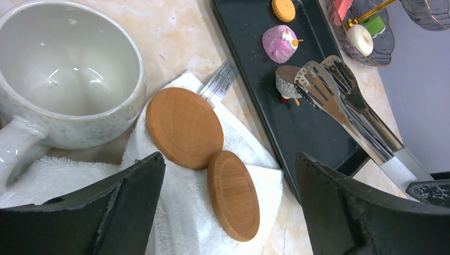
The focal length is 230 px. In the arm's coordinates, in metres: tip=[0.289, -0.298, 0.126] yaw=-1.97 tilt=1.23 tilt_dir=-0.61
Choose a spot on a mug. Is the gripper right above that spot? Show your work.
Mug: pixel (72, 79)
Where the gripper would land: (188, 169)
Offset right in the picture: about -0.104 m
Offset up in the picture: about 0.074 m
Picture right, in the arm's axes = (cos(yaw), sin(yaw)) = (cos(-1.97), sin(-1.97)) = (-0.389, -0.921)
Picture up, in the arm's axes = (-sin(yaw), cos(yaw)) = (0.921, -0.389)
Move = offset right * picture right + offset up * picture up = -0.104 * (-0.389, -0.921) + 0.074 * (0.921, -0.389) = (0.109, 0.067) m
Goal = tip + move = (0.289, -0.298) + (0.109, 0.067) = (0.398, -0.231) m
Distance to move = sqrt(0.109^2 + 0.067^2) = 0.128 m
Lined up (within 0.02 m)? 0.128 >= 0.02, so no
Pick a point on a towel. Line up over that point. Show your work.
Towel: pixel (188, 233)
Where the gripper would land: (188, 169)
Offset right in the picture: about -0.010 m
Offset up in the picture: about -0.050 m
Picture right, in the arm's axes = (cos(yaw), sin(yaw)) = (cos(-1.97), sin(-1.97)) = (-0.389, -0.921)
Picture up, in the arm's axes = (-sin(yaw), cos(yaw)) = (0.921, -0.389)
Move = offset right * picture right + offset up * picture up = -0.010 * (-0.389, -0.921) + (-0.050) * (0.921, -0.389) = (-0.042, 0.029) m
Goal = tip + move = (0.289, -0.298) + (-0.042, 0.029) = (0.247, -0.269) m
Distance to move = sqrt((-0.042)^2 + 0.029^2) = 0.051 m
Lined up to begin with (within 0.02 m)? 0.051 >= 0.02, so no
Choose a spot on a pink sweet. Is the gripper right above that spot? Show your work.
Pink sweet: pixel (277, 46)
Where the gripper would land: (188, 169)
Offset right in the picture: about 0.130 m
Offset up in the picture: about 0.187 m
Picture right, in the arm's axes = (cos(yaw), sin(yaw)) = (cos(-1.97), sin(-1.97)) = (-0.389, -0.921)
Picture up, in the arm's axes = (-sin(yaw), cos(yaw)) = (0.921, -0.389)
Move = offset right * picture right + offset up * picture up = 0.130 * (-0.389, -0.921) + 0.187 * (0.921, -0.389) = (0.122, -0.192) m
Goal = tip + move = (0.289, -0.298) + (0.122, -0.192) = (0.411, -0.490) m
Distance to move = sqrt(0.122^2 + (-0.192)^2) = 0.227 m
Lined up (within 0.02 m)? 0.227 >= 0.02, so no
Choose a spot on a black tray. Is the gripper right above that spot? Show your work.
Black tray: pixel (302, 130)
Where the gripper would land: (188, 169)
Offset right in the picture: about 0.199 m
Offset up in the picture: about 0.076 m
Picture right, in the arm's axes = (cos(yaw), sin(yaw)) = (cos(-1.97), sin(-1.97)) = (-0.389, -0.921)
Picture up, in the arm's axes = (-sin(yaw), cos(yaw)) = (0.921, -0.389)
Move = offset right * picture right + offset up * picture up = 0.199 * (-0.389, -0.921) + 0.076 * (0.921, -0.389) = (-0.007, -0.213) m
Goal = tip + move = (0.289, -0.298) + (-0.007, -0.213) = (0.282, -0.511) m
Distance to move = sqrt((-0.007)^2 + (-0.213)^2) = 0.213 m
Lined up (within 0.02 m)? 0.213 >= 0.02, so no
